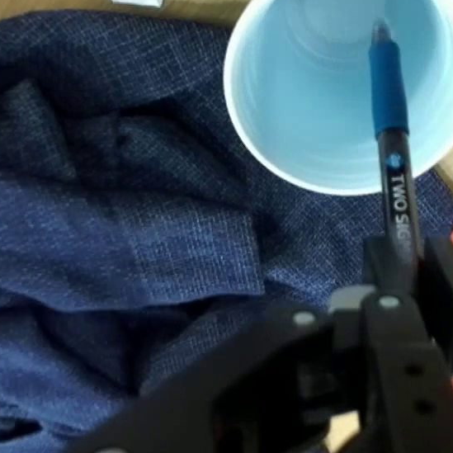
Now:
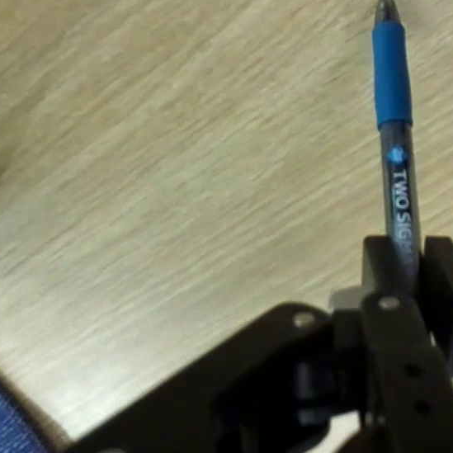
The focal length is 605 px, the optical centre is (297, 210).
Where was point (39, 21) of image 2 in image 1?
out of view
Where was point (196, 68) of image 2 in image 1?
out of view
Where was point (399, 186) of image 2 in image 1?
moved
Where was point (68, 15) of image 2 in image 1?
out of view
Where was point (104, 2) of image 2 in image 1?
out of view
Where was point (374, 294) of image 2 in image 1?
on the gripper
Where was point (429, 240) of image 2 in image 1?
on the gripper
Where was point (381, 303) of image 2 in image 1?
on the gripper
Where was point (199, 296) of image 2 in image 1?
out of view
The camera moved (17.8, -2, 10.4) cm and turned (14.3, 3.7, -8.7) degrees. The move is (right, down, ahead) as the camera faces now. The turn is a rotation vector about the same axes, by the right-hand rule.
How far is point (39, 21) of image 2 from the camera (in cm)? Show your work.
Same point in image 1: out of view, so can't triangulate
Depth ≈ 22.5 cm
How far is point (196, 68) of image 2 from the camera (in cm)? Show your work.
Same point in image 1: out of view, so can't triangulate
Depth ≈ 22.9 cm
